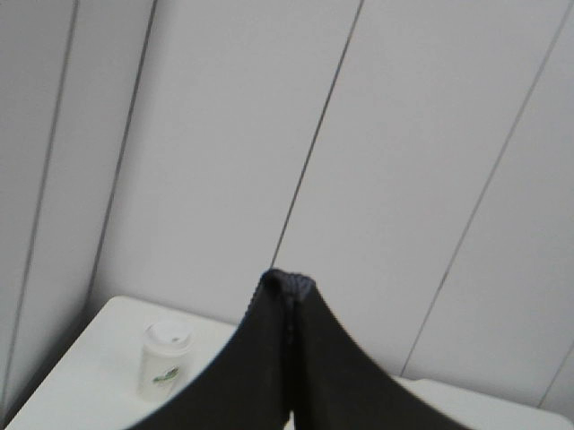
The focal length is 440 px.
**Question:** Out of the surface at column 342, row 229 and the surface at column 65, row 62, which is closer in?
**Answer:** surface at column 65, row 62

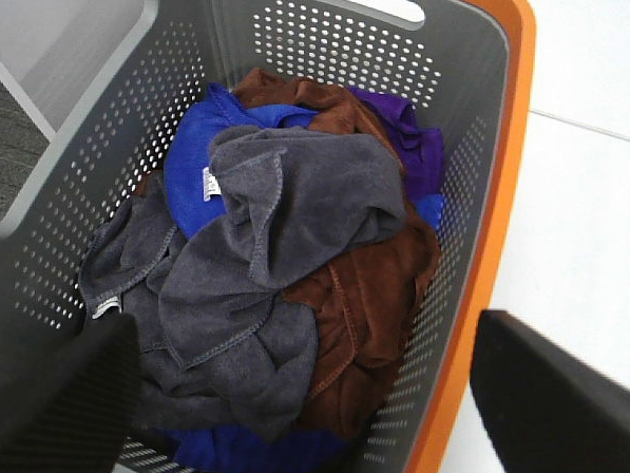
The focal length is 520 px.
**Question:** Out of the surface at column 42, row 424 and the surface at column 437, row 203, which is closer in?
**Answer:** surface at column 42, row 424

